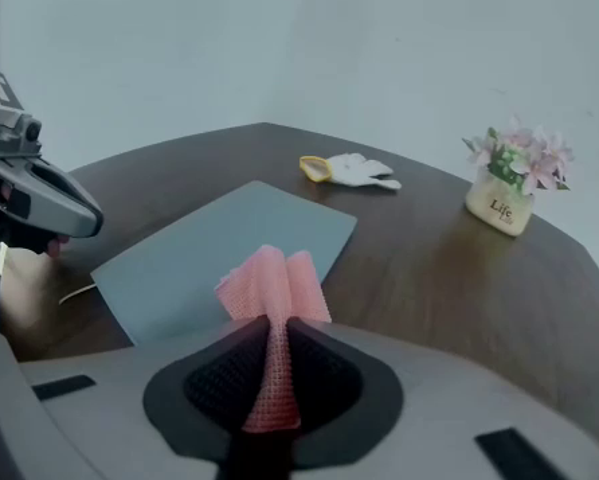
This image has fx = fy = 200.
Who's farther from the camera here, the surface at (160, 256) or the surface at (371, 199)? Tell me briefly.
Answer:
Farther: the surface at (371, 199)
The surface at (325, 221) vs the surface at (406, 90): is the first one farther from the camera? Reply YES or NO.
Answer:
NO
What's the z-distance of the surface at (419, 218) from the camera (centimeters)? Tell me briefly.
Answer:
About 28.2 centimeters.
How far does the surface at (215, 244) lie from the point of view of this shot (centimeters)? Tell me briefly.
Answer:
The surface at (215, 244) sits about 18.2 centimeters away.
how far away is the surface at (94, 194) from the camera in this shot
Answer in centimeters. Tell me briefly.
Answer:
That's 22.9 centimeters.
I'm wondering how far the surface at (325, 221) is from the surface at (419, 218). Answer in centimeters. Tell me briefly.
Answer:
That's roughly 15.8 centimeters.
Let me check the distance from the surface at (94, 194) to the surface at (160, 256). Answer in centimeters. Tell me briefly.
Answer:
They're about 23.0 centimeters apart.
